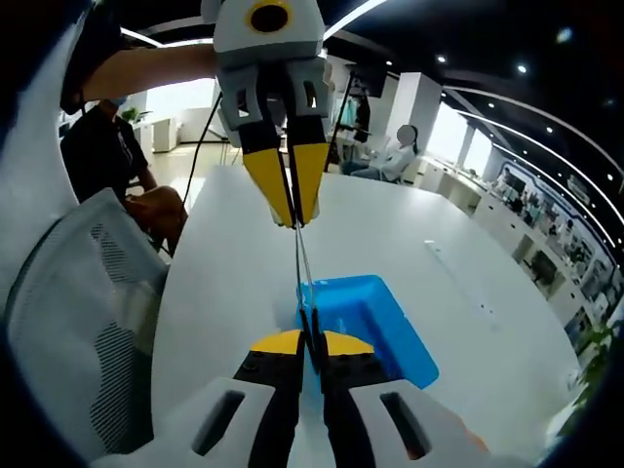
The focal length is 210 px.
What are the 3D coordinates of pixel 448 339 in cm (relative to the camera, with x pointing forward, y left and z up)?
(25.7, -22.2, -16.7)

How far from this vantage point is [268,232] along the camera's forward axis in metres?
0.395

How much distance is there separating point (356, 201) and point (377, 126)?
13.060 feet

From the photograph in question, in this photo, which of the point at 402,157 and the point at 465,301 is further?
the point at 402,157

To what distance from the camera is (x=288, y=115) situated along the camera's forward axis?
114 mm

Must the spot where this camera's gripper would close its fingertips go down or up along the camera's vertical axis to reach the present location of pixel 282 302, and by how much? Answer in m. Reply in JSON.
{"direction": "down", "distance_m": 0.026}

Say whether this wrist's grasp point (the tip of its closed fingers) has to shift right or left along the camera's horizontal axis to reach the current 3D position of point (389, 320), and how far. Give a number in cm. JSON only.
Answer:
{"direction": "right", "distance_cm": 9.5}

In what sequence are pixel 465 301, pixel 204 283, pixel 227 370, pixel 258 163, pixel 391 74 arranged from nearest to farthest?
pixel 258 163
pixel 227 370
pixel 204 283
pixel 465 301
pixel 391 74

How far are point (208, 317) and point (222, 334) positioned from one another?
32 millimetres

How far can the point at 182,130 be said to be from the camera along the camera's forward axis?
3.101 meters

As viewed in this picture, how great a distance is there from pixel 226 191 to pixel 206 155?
312.9 centimetres

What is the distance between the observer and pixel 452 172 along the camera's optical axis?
2577 mm

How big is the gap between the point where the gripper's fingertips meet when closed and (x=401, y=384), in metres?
0.078

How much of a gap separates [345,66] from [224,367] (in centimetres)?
220.2

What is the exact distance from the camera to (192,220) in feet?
1.223

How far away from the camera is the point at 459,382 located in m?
0.190

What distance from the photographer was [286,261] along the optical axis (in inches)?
13.41

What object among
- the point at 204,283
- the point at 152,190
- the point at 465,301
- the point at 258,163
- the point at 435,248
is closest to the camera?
the point at 258,163

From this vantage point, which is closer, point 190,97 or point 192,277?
point 192,277

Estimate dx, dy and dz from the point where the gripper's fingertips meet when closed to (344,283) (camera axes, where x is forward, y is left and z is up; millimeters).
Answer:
(133, -34, 4)

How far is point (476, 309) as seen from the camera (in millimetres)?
322

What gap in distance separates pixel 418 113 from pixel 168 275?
14.785 feet

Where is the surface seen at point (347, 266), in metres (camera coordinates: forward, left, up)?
(0.363, -0.059, -0.050)

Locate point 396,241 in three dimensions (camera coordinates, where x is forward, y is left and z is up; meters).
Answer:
(0.474, -0.198, -0.007)

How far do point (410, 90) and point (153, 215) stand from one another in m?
4.466

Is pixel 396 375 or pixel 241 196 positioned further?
pixel 241 196

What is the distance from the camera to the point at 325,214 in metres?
0.509
